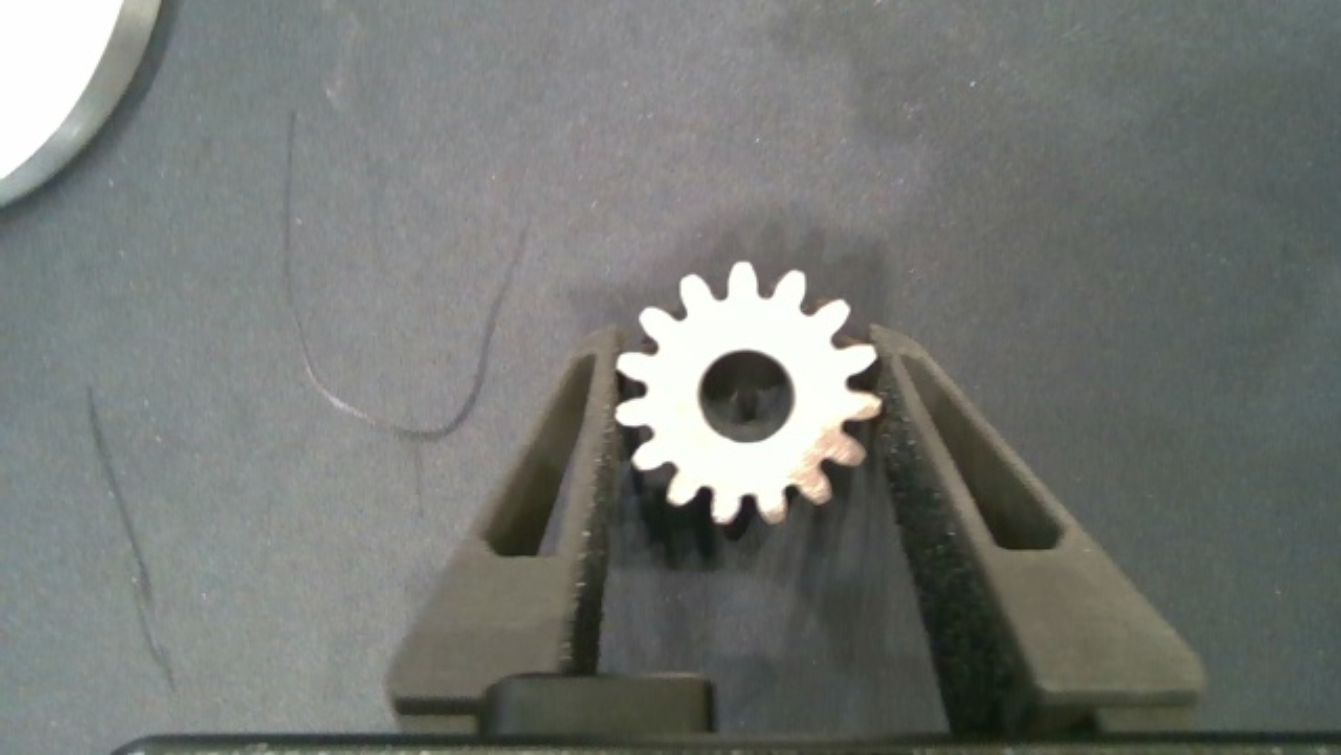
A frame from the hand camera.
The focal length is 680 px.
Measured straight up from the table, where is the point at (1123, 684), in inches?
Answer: It's 2.8 inches up.
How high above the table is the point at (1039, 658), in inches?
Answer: It's 2.7 inches up.
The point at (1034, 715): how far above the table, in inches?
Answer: Its height is 2.8 inches.
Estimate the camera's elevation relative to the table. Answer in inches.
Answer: It's 5.2 inches up.
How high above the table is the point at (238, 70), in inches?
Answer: Its height is 0.0 inches.
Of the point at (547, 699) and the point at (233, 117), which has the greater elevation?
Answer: It's the point at (547, 699).
